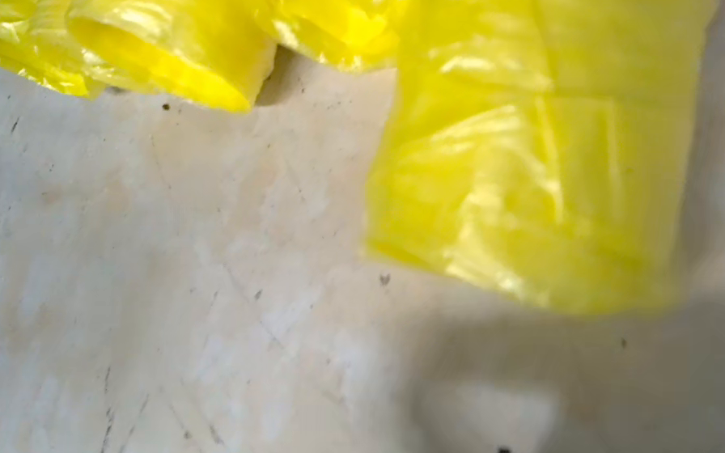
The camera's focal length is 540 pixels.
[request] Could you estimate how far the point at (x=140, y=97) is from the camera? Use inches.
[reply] The depth is 9.5 inches.
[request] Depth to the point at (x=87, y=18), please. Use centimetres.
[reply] It's roughly 14.4 centimetres from the lens.
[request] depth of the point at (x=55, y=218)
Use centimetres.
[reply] Estimated at 24.9 centimetres.
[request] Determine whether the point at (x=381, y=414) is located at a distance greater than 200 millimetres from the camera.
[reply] no
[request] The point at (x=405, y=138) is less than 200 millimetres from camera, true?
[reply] yes
